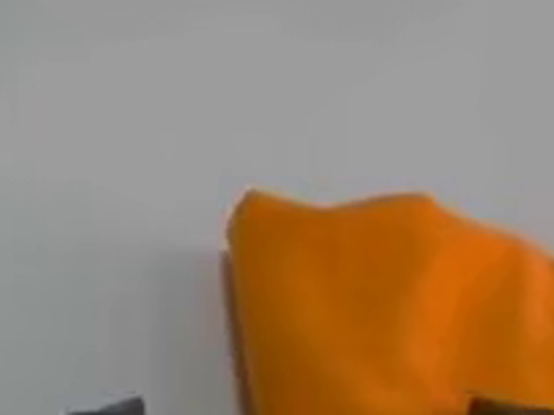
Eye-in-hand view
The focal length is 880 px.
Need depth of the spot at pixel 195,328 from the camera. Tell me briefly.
The spot at pixel 195,328 is at a depth of 26.1 centimeters.
